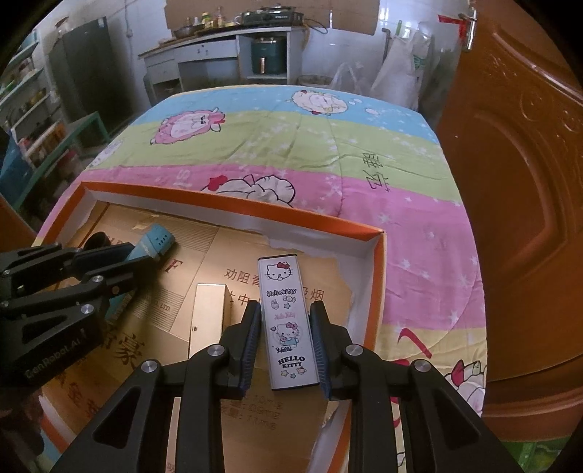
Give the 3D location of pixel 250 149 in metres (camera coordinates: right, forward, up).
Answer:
(-0.038, 0.218, 0.104)

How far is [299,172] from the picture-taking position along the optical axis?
0.648 ft

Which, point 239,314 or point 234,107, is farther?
point 234,107

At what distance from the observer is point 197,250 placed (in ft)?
0.494

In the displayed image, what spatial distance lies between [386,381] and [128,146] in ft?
1.284

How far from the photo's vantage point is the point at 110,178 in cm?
21.2

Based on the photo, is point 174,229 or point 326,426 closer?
point 326,426

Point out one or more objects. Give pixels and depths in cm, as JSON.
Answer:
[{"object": "teal lighter", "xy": [155, 242], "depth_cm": 14.2}, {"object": "gold rectangular case", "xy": [210, 309], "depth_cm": 11.1}, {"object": "white Hello Kitty lighter", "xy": [286, 320], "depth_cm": 11.5}, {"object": "bedspread", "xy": [292, 146], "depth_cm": 22.1}]

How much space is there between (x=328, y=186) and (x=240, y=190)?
76 millimetres

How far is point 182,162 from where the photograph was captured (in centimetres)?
21.4

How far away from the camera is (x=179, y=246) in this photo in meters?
0.152

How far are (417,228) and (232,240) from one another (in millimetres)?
149

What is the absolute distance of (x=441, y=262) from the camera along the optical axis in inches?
5.87

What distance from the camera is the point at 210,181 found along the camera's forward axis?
19.3 cm

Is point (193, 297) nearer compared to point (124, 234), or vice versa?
point (193, 297)

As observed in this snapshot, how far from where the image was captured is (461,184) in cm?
49.0

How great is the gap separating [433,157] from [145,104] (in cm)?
286.0

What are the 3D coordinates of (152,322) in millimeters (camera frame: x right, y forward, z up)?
(-87, 120, -47)
